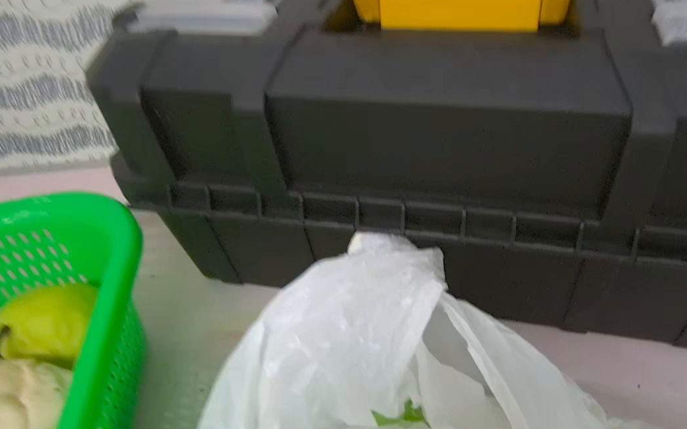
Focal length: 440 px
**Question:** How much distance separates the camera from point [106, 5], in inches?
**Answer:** 17.0 in.

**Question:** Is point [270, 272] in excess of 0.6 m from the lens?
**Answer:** No.

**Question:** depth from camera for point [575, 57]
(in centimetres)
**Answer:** 18.2 cm.

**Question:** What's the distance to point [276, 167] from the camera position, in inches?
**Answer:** 9.7 in.

